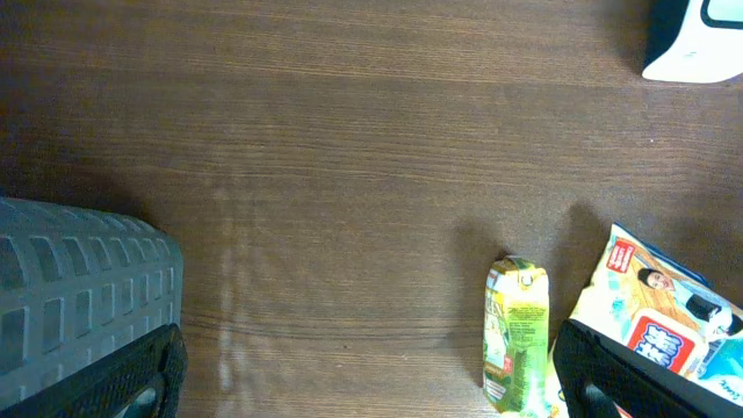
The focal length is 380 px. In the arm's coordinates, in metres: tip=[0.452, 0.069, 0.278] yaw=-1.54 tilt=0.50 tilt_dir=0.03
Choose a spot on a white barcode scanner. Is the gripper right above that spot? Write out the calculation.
White barcode scanner: at (694, 40)
Going straight down, the gripper lands at: (372, 256)
Gap right in the picture ≈ 0.286 m
Gap up in the picture ≈ 0.199 m
Picture right, in the arm's axes = (cos(yaw), sin(yaw)) = (cos(-1.54), sin(-1.54)) = (0.031, -1.000)
Picture up, in the arm's axes = (-sin(yaw), cos(yaw)) = (1.000, 0.031)
Move = gap right × picture right + gap up × picture up = 0.286 × (0.031, -1.000) + 0.199 × (1.000, 0.031) = (0.208, -0.280) m
New position = tip + move = (0.452, 0.069) + (0.208, -0.280) = (0.660, -0.211) m
Distance to move = √(0.208² + (-0.280)²) = 0.349 m
Lined up (within 0.02 m)? 0.349 ≥ 0.02, so no
